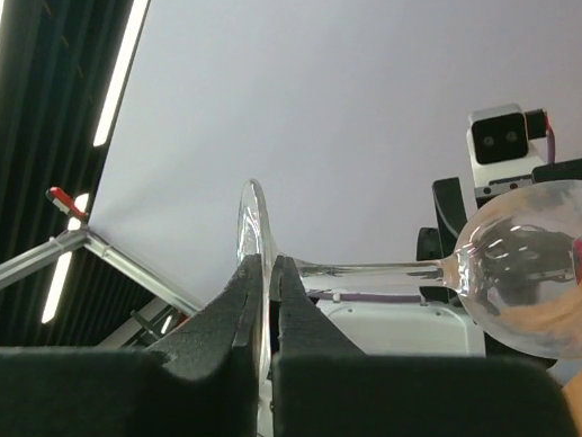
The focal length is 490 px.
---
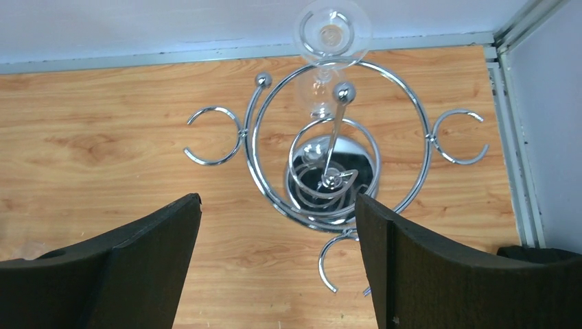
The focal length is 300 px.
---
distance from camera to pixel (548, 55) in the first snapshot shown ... 68 cm
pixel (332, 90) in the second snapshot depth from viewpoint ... 34 cm
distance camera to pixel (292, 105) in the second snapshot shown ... 50 cm
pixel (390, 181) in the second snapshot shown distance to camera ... 46 cm
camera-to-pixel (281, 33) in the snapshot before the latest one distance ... 79 cm
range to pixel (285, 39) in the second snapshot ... 52 cm
